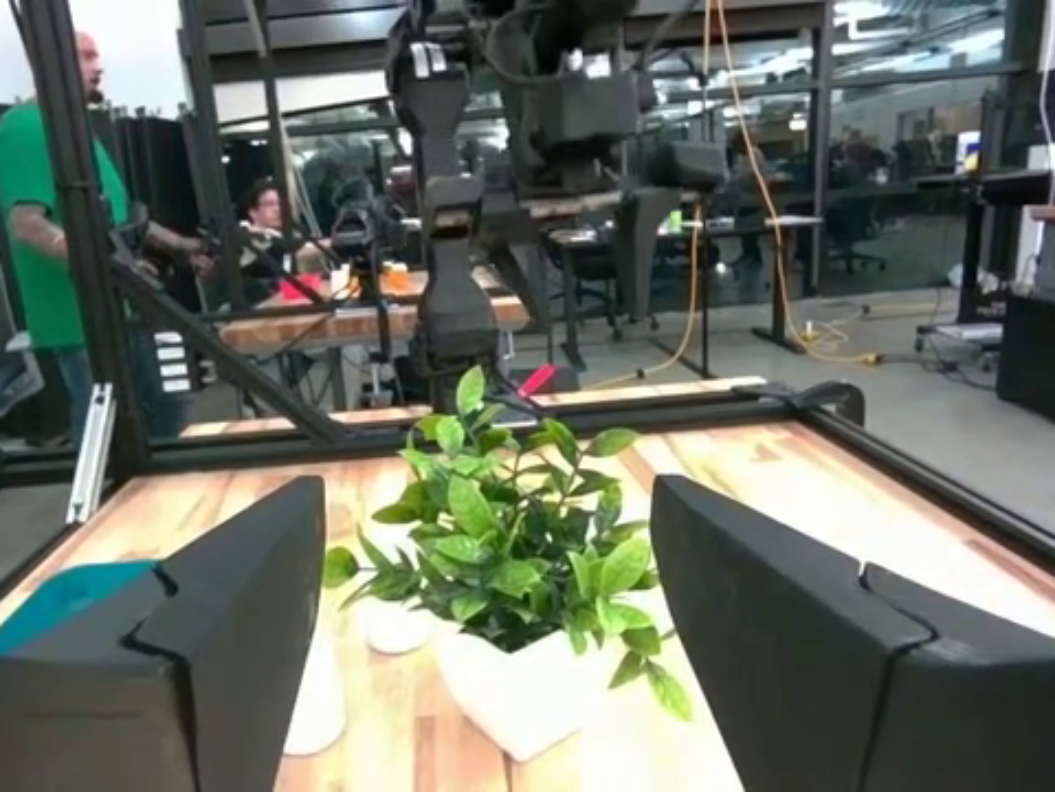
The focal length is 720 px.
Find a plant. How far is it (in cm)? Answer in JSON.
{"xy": [526, 568], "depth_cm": 29.9}
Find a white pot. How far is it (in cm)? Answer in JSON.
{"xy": [526, 694], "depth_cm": 31.8}
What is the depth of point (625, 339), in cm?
453.3
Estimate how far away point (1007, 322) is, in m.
3.227
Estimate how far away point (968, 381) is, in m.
3.521
